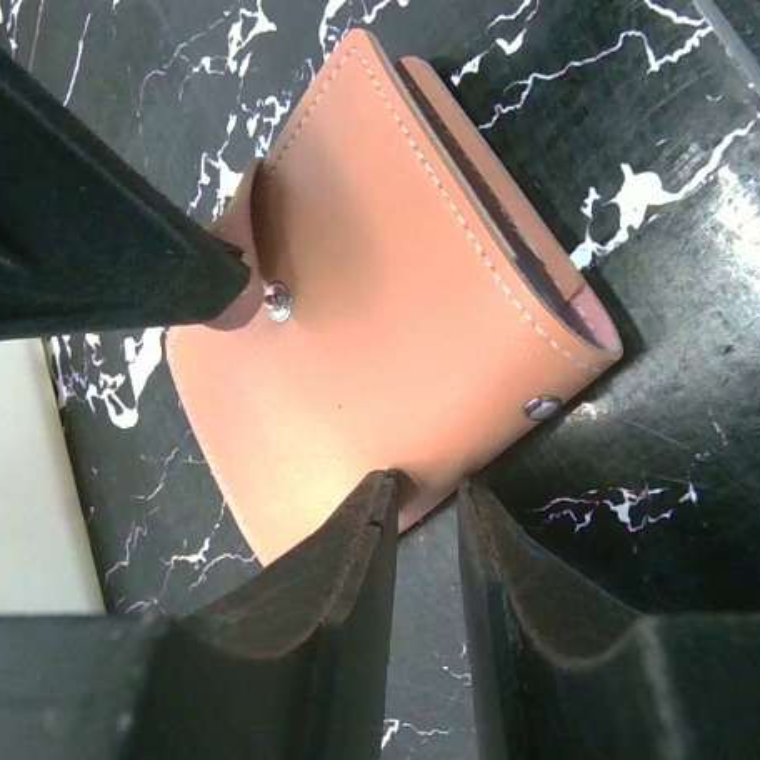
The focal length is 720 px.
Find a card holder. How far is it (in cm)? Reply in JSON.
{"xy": [442, 337], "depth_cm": 12.6}
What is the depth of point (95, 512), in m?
0.271
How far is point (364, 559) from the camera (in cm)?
9.8
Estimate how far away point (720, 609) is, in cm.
12.3
